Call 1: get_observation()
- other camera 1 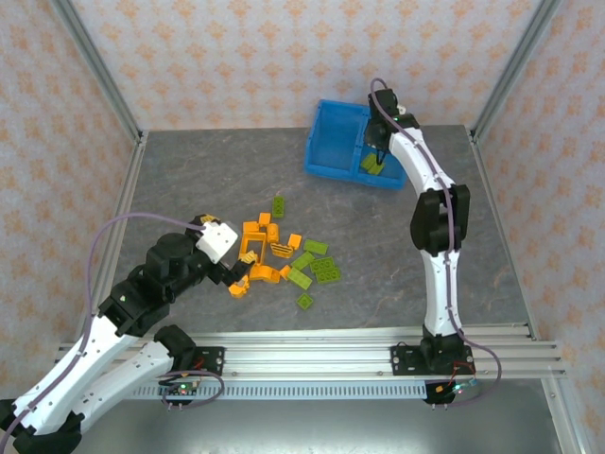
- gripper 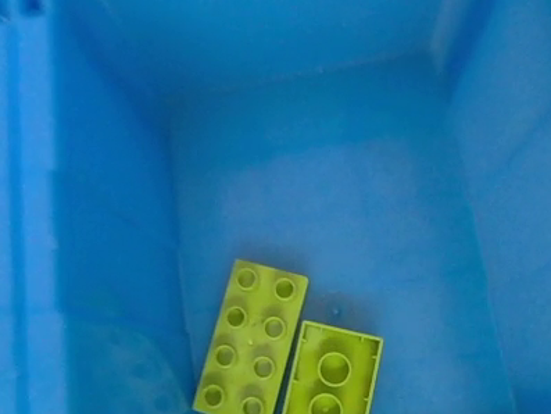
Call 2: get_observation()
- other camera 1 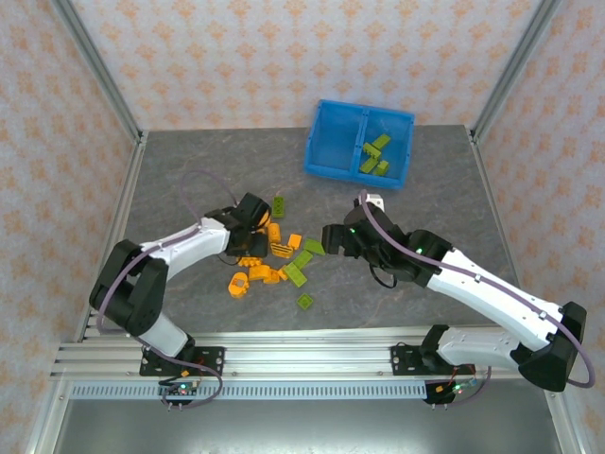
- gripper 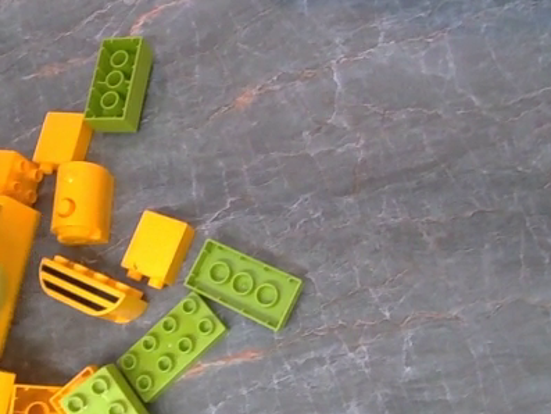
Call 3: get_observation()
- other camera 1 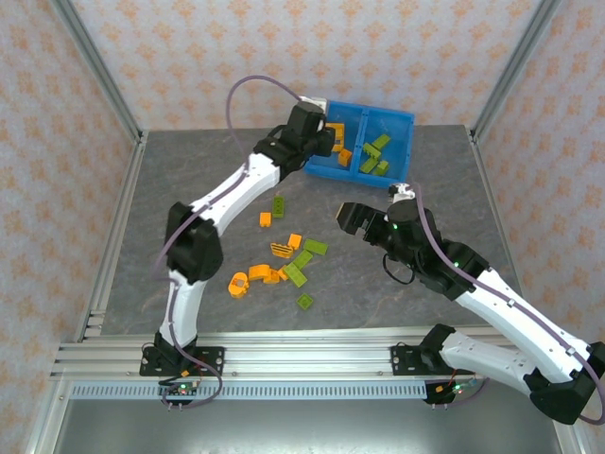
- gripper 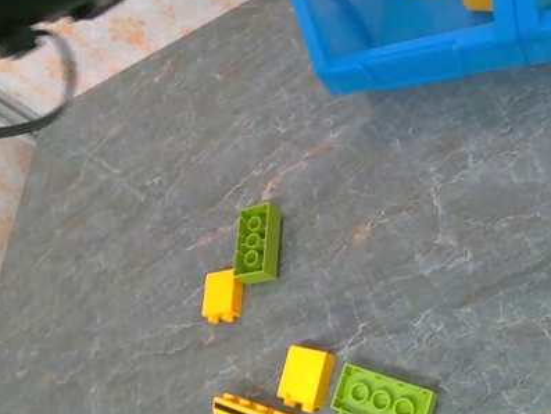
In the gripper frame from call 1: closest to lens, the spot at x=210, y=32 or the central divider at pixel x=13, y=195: The central divider at pixel x=13, y=195
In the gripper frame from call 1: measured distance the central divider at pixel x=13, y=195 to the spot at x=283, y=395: 130 mm
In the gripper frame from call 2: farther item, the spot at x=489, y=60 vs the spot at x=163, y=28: The spot at x=163, y=28
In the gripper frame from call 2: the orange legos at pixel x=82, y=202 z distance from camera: 340 mm
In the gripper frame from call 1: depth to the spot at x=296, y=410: 204 mm
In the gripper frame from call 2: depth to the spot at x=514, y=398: 271 mm
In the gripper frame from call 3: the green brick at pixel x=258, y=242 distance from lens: 450 mm
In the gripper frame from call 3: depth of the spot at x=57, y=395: 547 mm
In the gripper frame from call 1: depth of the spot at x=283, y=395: 212 mm
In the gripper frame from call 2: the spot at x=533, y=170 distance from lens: 309 mm
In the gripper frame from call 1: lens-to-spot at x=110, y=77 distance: 188 mm
